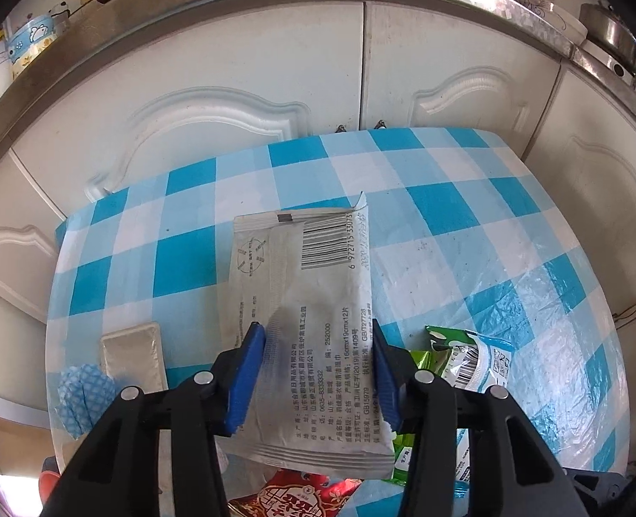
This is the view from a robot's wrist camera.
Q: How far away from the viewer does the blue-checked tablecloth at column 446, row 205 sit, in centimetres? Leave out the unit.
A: 21.4
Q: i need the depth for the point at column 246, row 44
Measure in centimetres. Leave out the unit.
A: 16.7
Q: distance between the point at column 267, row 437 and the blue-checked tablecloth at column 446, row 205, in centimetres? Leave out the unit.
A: 22.4
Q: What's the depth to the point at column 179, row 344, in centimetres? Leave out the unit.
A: 15.4
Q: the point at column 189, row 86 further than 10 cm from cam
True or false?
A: true
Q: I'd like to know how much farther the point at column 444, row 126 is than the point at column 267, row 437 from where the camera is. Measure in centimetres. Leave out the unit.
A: 21.1
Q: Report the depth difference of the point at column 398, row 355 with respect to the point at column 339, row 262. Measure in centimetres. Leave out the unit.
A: -3.0
